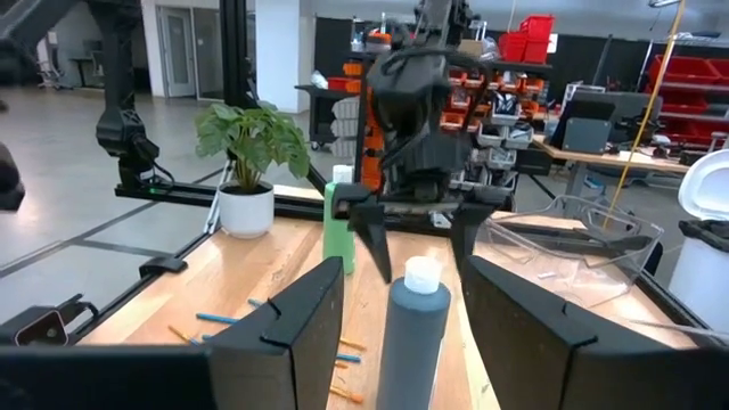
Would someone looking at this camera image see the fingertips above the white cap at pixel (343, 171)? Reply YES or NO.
NO.
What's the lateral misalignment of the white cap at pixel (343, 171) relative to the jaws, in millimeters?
Should be 45 mm to the left.
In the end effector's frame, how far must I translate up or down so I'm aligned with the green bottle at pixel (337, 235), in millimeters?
The gripper should go 173 mm down.
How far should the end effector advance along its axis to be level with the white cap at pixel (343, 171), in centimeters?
Looks like 41 cm.
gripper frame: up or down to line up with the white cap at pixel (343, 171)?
The gripper should go down.
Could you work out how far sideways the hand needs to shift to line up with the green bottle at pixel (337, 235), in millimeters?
Maybe 54 mm to the left.
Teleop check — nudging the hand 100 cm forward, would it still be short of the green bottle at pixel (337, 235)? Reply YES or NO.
NO.
